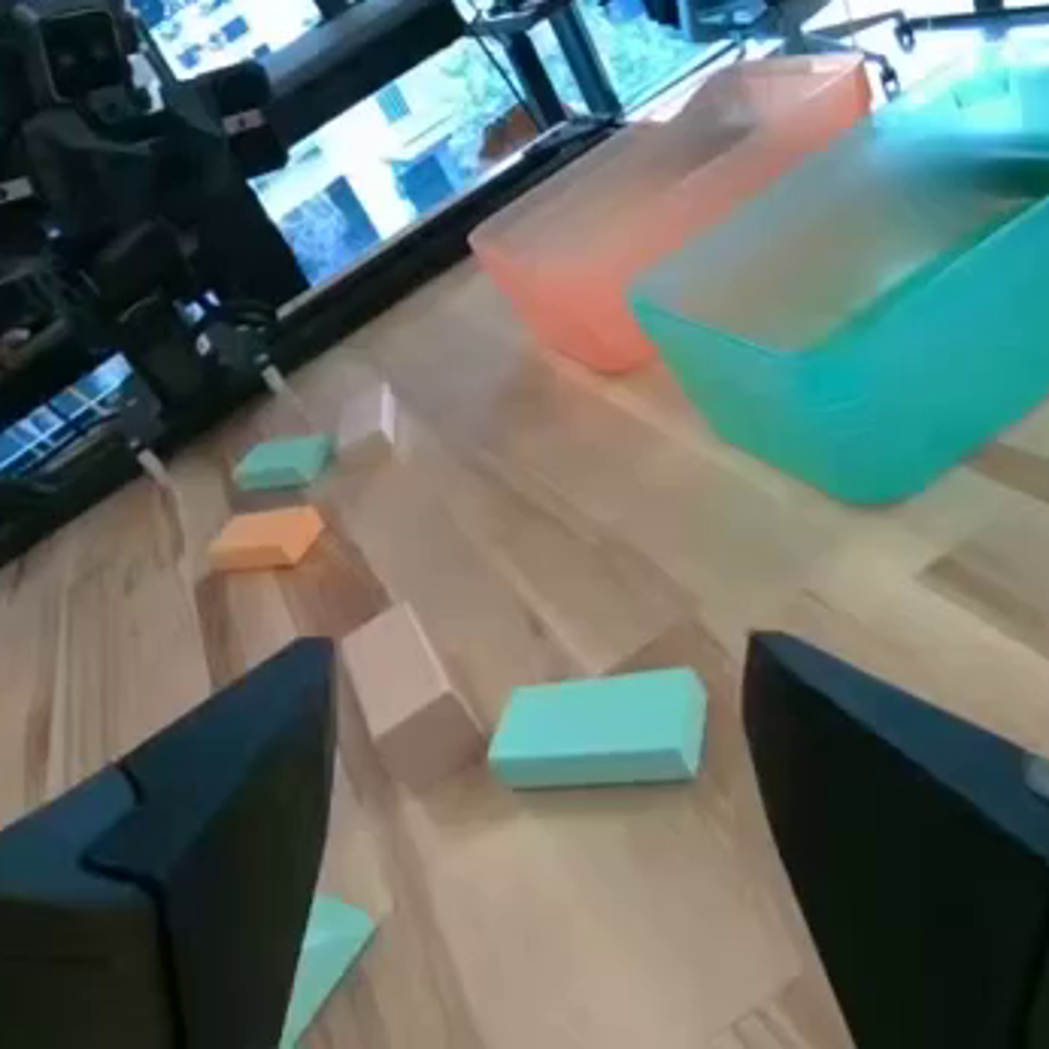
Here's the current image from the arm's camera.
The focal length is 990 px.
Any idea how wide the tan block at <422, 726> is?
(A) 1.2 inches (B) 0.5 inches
A
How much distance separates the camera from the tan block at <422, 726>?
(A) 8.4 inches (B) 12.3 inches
B
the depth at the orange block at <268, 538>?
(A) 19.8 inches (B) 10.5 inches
A
